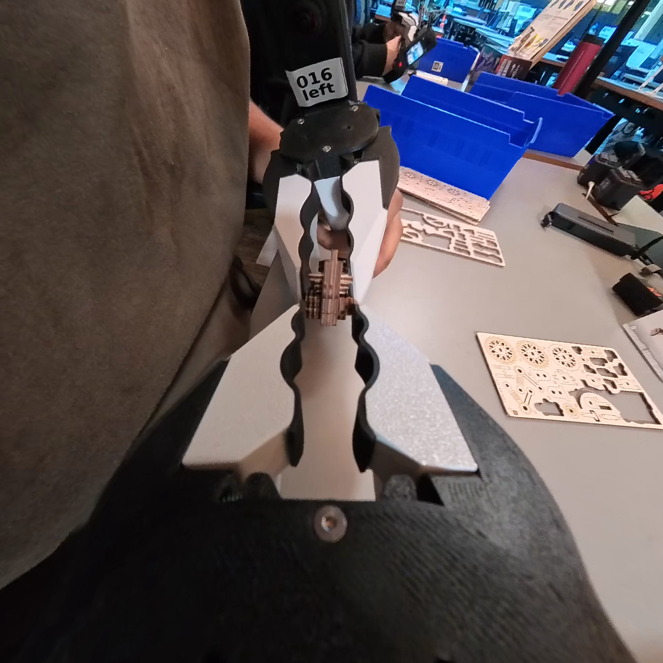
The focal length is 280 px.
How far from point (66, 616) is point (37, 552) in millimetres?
144

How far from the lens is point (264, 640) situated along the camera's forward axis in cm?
3.8

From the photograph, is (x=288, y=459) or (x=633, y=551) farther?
(x=633, y=551)

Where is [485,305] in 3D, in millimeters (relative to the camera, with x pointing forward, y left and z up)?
(327, -182, 31)

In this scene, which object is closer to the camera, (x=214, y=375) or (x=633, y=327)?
(x=214, y=375)

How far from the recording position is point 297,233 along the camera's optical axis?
0.576 feet

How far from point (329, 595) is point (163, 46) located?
0.254m

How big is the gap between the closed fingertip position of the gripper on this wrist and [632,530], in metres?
0.270

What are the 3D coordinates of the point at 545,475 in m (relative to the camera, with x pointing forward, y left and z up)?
(0.214, -0.165, -0.111)

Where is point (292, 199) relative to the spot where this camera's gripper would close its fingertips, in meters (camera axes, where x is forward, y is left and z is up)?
(0.035, 0.026, 0.075)

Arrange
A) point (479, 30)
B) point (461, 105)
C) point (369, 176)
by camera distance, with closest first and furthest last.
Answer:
point (369, 176), point (461, 105), point (479, 30)

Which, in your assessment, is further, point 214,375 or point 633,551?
point 633,551

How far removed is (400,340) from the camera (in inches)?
4.11

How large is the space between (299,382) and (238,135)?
0.699ft

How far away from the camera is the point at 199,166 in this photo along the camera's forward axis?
0.650ft

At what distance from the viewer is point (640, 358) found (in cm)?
31.2

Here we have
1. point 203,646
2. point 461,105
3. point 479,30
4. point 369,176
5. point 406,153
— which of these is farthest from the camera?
point 479,30

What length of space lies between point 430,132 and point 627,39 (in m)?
6.084

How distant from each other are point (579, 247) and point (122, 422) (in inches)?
25.01

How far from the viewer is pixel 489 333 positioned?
11.78 inches

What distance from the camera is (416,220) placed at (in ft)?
1.382

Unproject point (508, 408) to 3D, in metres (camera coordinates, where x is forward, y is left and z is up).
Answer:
(0.243, -0.154, -0.067)

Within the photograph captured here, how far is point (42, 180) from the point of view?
0.333ft

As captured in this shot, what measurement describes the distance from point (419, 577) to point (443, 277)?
13.57 inches

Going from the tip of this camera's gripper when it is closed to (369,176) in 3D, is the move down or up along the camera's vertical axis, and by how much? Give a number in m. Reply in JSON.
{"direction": "up", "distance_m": 0.086}

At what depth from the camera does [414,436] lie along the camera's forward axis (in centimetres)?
7.0

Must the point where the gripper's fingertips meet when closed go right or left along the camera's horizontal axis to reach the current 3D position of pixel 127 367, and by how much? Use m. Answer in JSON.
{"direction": "left", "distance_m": 0.113}
